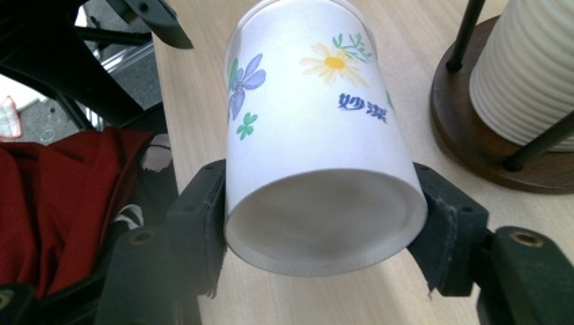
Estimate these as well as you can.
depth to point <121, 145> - 13.2 inches.
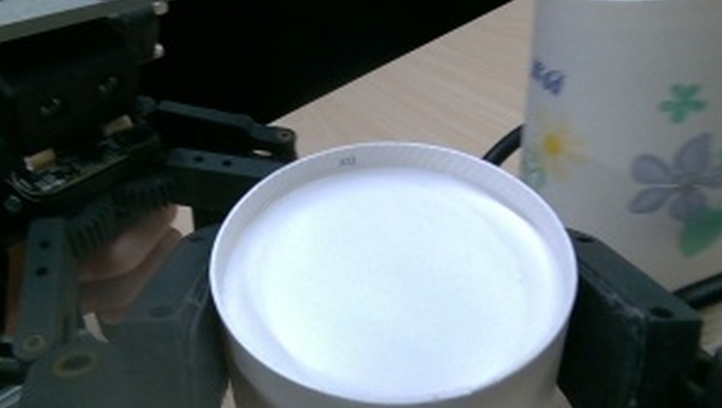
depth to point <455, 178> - 3.7 inches.
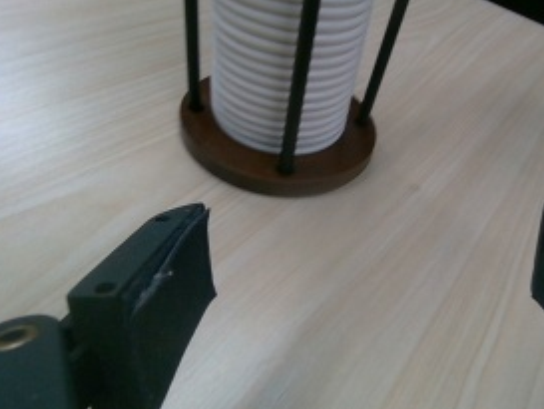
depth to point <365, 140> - 9.2 inches.
